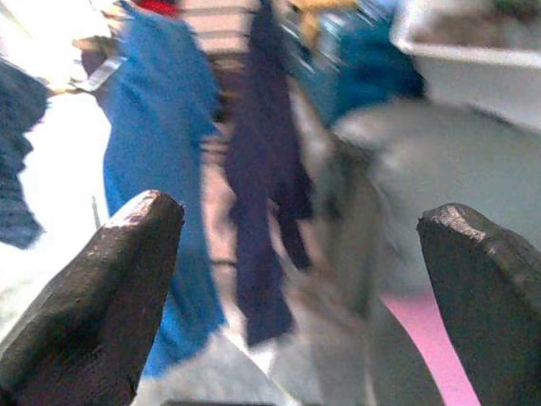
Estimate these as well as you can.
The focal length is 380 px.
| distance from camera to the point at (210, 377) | 0.936 m |
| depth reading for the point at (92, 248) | 0.069 m |
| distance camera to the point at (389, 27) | 0.838 m |
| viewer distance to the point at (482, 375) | 0.076 m |
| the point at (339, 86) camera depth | 0.869 m |
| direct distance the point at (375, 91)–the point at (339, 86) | 0.080 m |
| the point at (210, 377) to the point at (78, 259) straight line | 0.967 m |
